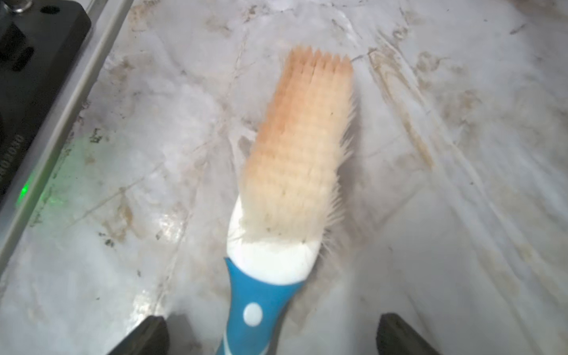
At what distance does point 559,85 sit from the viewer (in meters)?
0.162

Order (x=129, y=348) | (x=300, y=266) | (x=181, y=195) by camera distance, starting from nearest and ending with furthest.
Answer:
(x=129, y=348) < (x=300, y=266) < (x=181, y=195)

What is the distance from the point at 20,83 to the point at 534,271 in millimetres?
247

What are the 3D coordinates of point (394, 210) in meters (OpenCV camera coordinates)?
(0.050, 0.014, 0.123)

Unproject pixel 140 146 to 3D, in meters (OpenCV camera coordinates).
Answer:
(-0.070, -0.014, 0.127)

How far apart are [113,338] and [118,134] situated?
0.277 ft

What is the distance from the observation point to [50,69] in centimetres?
13.1

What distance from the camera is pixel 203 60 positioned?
15.2 centimetres

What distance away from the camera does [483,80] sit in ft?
0.524

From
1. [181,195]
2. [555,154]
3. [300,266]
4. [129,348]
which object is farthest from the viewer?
[555,154]

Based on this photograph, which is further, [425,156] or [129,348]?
[425,156]

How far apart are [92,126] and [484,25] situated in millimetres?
244

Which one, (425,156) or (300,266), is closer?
(300,266)

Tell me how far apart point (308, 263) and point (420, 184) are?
70 mm

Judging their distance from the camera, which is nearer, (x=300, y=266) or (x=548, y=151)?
(x=300, y=266)

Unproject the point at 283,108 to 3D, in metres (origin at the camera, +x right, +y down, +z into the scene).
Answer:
(0.000, -0.026, 0.108)

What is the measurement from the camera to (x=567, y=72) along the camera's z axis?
0.167 m

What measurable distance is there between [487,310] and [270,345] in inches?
3.40

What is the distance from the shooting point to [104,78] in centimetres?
14.2

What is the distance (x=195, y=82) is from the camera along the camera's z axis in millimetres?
145

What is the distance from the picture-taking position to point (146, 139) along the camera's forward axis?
12.9cm

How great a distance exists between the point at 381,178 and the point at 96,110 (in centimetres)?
14.7

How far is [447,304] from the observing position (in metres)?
0.109
